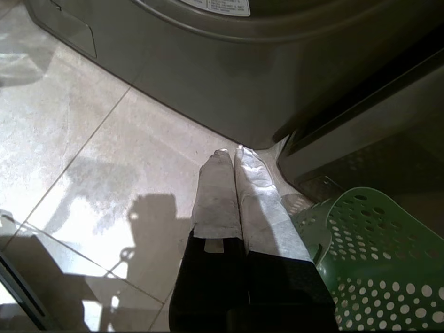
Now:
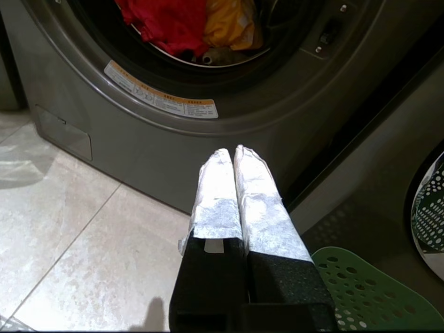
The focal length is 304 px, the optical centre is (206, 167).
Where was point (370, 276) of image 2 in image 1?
[398, 219]
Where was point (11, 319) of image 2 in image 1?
[25, 223]
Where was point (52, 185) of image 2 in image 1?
[54, 85]
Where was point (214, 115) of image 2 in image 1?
[246, 12]
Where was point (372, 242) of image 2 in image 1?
[409, 181]
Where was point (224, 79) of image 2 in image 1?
out of view
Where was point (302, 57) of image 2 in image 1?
out of view
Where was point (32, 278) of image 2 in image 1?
[41, 186]
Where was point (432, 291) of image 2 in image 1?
out of view
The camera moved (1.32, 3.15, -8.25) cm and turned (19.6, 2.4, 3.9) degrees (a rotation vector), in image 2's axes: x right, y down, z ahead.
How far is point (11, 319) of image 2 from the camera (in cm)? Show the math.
Match in image 1: (25, 223)
Lens distortion: small
Without the rotation = (25, 223) rotated by (-19.6, -2.4, -3.9) degrees = (-12, 362)
Shift in y = 362 - 319 = 43 px
Pixels from centre = 362 - 167 = 195 px
Depth = (focal length × move down - pixels from centre × move ahead) / shift = (304 × 3.15 - 195 × (-8.25)) / 43 = (957.6 - (-1608.75)) / 43 = 2566.35 / 43 = 59.7 cm
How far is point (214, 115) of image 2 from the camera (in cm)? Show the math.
Match in image 1: (246, 12)
Lens distortion: small
Without the rotation = (246, 12) rotated by (-19.6, -2.4, -3.9) degrees = (223, 126)
Shift in y = 126 - 115 = 11 px
Pixels from centre = 126 - 167 = -41 px
Depth = (focal length × move down - pixels from centre × move ahead) / shift = (304 × 3.15 - (-41) × (-8.25)) / 11 = (957.6 - 338.25) / 11 = 619.35 / 11 = 56.3 cm
